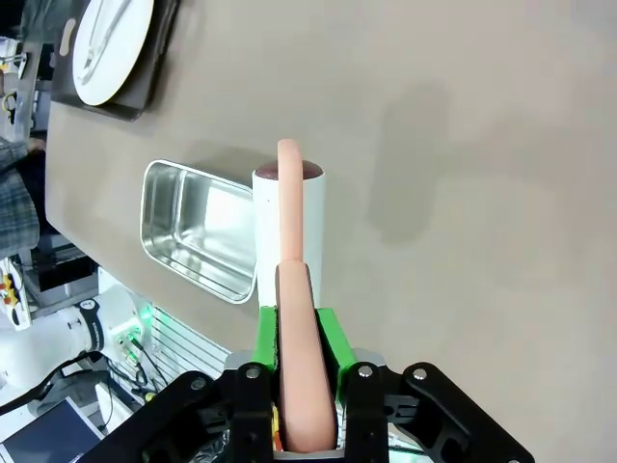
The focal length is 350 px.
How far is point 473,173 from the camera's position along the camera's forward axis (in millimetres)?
282

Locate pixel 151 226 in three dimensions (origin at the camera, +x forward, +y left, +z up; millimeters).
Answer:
(421, 204, 15)

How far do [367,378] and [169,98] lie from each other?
44.5 cm

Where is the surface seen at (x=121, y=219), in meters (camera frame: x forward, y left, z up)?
(0.519, 0.309, 0.030)

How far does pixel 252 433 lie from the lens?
3.25 inches

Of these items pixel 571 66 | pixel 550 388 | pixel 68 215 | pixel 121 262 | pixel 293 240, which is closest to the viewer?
pixel 293 240

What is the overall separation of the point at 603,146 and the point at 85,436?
131.5 centimetres

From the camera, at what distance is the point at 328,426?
100mm

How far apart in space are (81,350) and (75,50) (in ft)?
2.081

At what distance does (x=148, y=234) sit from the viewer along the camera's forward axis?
0.418m

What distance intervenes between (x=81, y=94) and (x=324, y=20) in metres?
0.462

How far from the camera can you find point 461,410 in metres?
0.091

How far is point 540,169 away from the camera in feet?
0.831

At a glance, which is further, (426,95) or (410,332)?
(410,332)

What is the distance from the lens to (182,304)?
484 millimetres

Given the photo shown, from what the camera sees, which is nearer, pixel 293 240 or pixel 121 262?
pixel 293 240

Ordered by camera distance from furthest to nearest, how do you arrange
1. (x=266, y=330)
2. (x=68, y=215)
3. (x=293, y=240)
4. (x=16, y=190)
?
(x=16, y=190), (x=68, y=215), (x=293, y=240), (x=266, y=330)

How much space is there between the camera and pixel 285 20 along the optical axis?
1.077ft

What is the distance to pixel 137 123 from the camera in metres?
0.462

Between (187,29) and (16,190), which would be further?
(16,190)

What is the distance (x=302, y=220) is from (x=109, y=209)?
19.33 inches

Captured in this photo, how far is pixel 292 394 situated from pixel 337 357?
22 mm

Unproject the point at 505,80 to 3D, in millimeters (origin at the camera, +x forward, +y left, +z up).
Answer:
(250, -171, 137)
